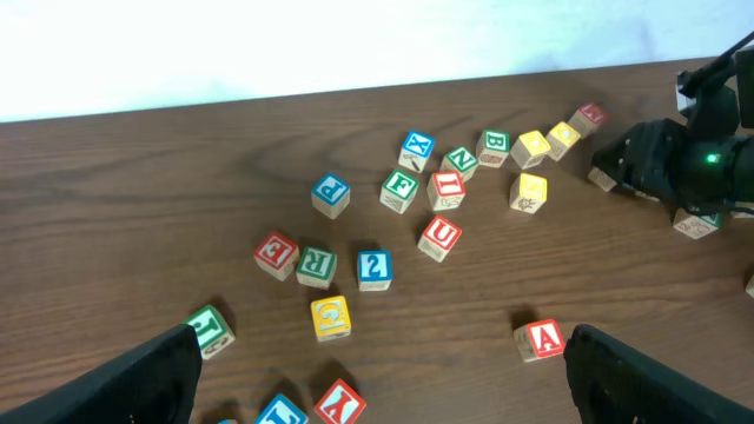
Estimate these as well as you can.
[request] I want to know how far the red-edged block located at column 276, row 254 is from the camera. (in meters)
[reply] 0.350 m.
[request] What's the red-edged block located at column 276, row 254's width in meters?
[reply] 0.037 m.
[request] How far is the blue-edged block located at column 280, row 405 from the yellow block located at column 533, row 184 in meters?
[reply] 0.326 m.
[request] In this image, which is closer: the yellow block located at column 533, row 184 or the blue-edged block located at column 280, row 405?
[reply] The blue-edged block.
